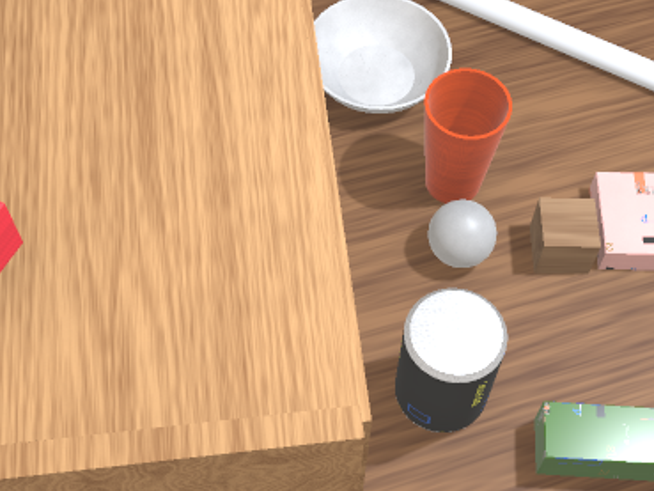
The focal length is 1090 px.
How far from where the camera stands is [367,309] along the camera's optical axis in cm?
90.4

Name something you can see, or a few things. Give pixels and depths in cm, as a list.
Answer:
- hammer [511, 15]: 103.2 cm
- ball [461, 233]: 87.9 cm
- cup [468, 116]: 92.6 cm

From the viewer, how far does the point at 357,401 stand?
401 millimetres

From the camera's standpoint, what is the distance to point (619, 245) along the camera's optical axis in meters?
0.902

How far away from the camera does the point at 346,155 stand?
0.979m

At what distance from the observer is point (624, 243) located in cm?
90.3

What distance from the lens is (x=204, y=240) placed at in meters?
0.434

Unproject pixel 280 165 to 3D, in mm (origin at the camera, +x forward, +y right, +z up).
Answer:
(451, -19, 33)

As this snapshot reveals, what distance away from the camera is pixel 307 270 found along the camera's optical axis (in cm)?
42.7

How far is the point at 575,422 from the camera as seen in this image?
2.669ft

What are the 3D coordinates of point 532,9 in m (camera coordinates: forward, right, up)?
(1.066, 0.200, 0.229)
